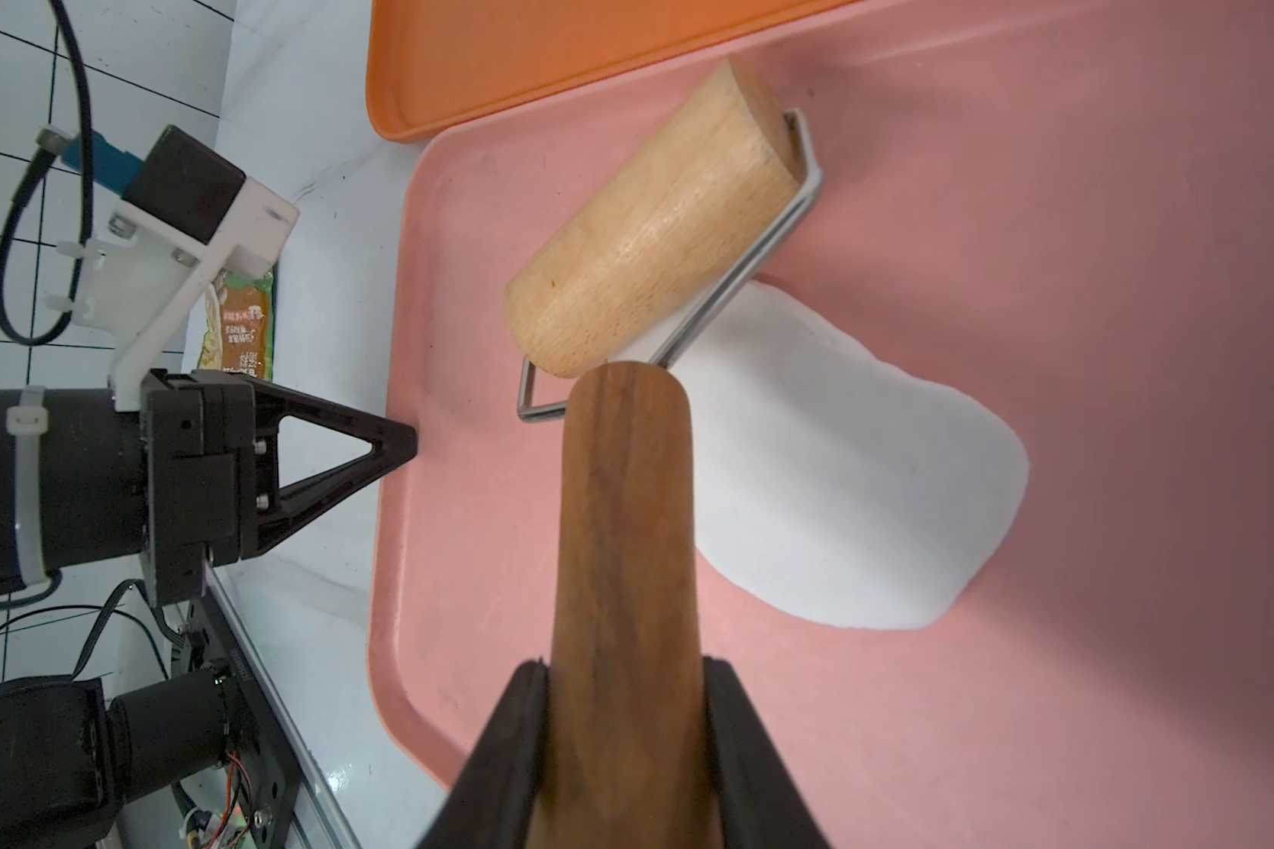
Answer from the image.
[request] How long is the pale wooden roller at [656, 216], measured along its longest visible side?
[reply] 9.8 cm.
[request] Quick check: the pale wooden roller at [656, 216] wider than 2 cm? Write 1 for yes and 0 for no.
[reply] 1
